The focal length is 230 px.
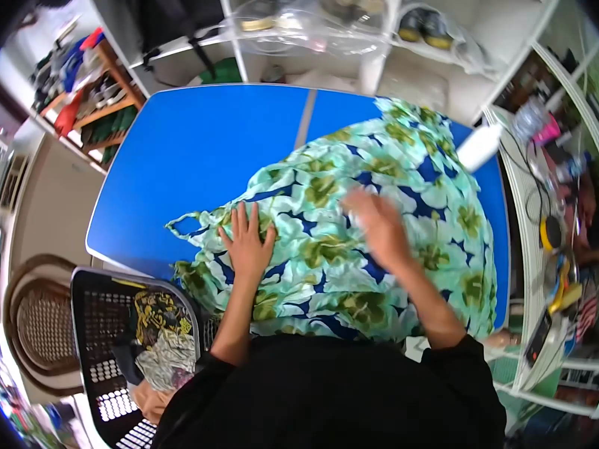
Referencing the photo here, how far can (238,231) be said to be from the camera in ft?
1.43

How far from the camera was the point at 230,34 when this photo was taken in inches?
17.14

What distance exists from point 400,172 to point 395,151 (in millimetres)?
54

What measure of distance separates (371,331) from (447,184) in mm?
380

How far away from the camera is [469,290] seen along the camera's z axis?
0.40 m

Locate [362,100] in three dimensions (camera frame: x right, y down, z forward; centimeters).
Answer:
(17.4, -35.1, 56.0)

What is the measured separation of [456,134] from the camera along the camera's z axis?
0.51 m

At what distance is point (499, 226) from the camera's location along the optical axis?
0.44 metres

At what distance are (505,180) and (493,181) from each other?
0.176ft

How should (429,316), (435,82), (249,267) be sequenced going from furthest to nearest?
1. (435,82)
2. (249,267)
3. (429,316)

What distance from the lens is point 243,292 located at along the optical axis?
369 mm

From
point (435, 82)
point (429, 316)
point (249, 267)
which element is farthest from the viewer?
point (435, 82)

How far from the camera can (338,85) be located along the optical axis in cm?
83.2

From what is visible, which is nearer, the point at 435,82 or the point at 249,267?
the point at 249,267

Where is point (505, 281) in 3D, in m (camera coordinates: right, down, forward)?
(0.535, 0.146, 0.400)

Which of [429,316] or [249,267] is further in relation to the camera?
[249,267]

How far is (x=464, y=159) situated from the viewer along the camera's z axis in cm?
47.6

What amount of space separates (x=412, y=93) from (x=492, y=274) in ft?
2.40

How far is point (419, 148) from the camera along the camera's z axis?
0.49 metres

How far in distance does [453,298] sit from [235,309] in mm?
445

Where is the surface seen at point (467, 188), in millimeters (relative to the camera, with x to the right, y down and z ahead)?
(413, -90, 451)

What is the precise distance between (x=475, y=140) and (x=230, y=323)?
2.221 feet
